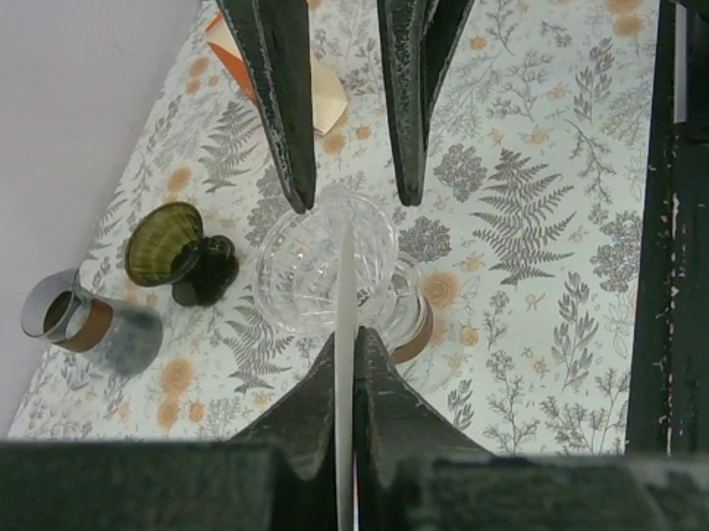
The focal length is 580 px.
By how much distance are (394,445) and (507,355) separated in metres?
0.457

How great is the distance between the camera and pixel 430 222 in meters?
0.604

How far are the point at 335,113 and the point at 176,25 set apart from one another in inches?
16.62

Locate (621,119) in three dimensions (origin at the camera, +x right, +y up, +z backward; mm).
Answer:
(265, 145, -565)

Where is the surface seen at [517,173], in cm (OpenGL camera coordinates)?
(16.7, 9.4, -58.6)

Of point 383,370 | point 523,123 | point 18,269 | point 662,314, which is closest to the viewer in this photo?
point 383,370

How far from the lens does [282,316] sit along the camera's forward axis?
37.8cm

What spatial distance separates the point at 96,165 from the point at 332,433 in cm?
85.7

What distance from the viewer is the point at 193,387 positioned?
0.638 m

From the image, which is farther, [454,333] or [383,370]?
[454,333]

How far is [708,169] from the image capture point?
19.91 inches

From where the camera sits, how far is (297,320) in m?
0.376

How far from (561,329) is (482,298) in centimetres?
7.8

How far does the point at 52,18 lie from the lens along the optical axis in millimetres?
770

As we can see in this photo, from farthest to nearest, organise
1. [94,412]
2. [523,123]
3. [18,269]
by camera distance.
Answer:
1. [18,269]
2. [94,412]
3. [523,123]

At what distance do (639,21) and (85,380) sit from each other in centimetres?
76.0

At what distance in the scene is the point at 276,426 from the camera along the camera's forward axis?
0.086 metres

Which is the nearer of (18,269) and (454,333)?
(454,333)

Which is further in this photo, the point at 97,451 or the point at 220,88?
the point at 220,88

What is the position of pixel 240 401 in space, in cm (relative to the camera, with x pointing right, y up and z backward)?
(-12.0, -14.3, -60.5)

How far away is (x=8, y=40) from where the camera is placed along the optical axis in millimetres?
720

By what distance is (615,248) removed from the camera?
0.512 meters

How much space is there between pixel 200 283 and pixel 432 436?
0.609 metres
